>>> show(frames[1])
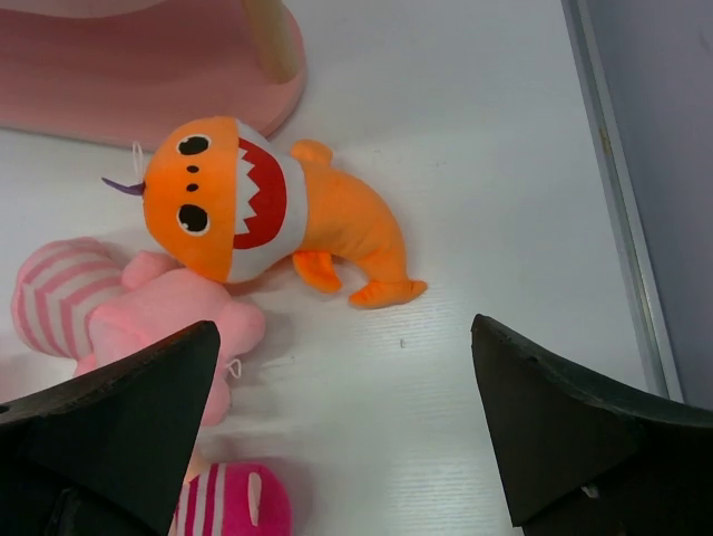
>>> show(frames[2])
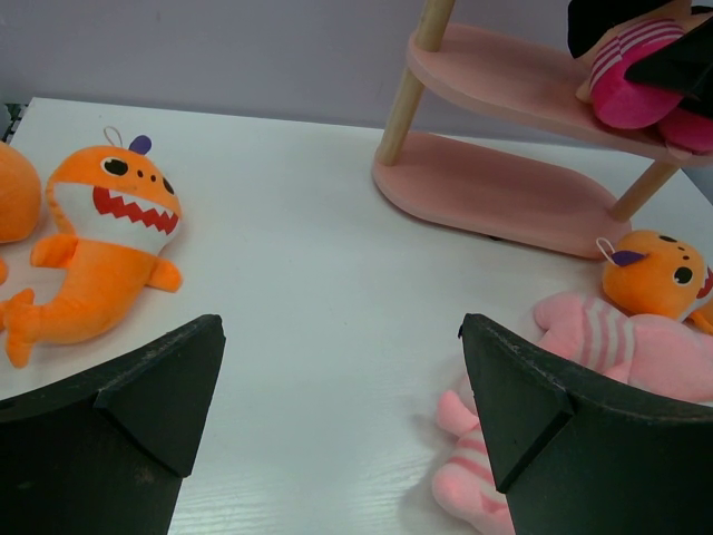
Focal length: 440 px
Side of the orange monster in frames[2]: left.
